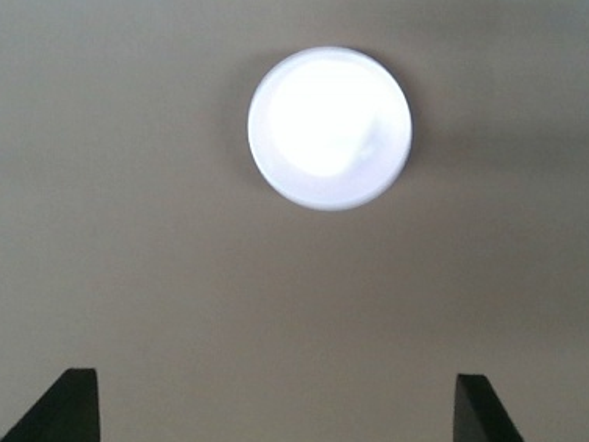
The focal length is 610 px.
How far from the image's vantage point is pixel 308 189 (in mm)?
478

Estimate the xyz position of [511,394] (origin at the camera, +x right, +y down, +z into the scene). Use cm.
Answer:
(20.4, 16.2, 57.1)

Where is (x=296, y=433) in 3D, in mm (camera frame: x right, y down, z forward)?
(2, 204, 597)

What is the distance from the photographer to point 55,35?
46.7 cm

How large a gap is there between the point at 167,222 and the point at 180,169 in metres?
0.049

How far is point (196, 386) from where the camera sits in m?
0.583

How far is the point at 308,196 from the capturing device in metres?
0.478

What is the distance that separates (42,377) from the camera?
23.08 inches

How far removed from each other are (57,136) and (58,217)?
7.2cm

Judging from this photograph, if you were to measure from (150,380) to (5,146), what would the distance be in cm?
24.8

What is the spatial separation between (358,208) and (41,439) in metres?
0.404

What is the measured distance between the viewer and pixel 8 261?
0.542m

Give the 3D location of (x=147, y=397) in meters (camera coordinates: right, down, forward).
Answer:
(-0.138, 0.166, 0.590)

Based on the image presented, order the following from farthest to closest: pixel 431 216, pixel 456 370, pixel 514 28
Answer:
pixel 456 370
pixel 431 216
pixel 514 28

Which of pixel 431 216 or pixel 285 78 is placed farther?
pixel 431 216

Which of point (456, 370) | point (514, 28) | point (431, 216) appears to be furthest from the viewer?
point (456, 370)

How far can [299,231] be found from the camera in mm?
520

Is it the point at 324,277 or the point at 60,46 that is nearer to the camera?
the point at 60,46

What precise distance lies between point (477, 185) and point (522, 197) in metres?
0.040

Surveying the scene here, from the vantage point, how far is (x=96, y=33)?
465mm

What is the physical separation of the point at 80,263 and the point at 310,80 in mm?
258

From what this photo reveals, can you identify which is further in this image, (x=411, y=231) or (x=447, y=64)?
(x=411, y=231)

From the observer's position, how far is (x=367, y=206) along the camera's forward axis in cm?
51.0
